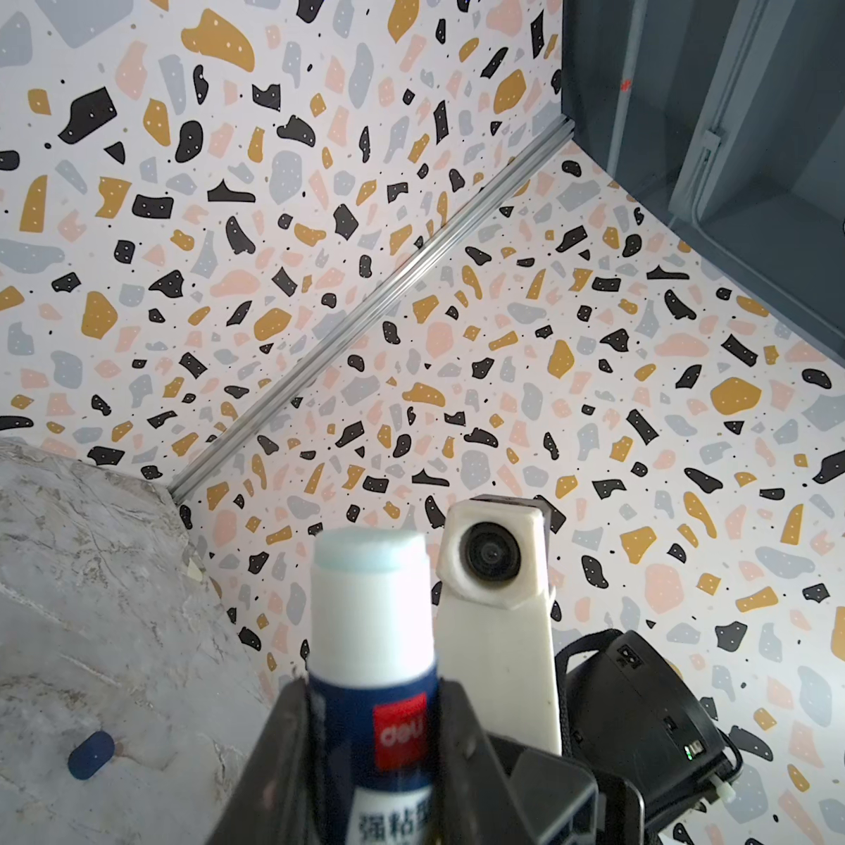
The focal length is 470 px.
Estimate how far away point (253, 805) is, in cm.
6.3
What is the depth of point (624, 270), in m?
0.79
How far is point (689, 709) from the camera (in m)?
0.20
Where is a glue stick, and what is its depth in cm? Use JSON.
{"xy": [372, 643], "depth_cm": 8.2}
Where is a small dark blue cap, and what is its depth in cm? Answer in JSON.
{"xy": [95, 749], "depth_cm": 40.0}
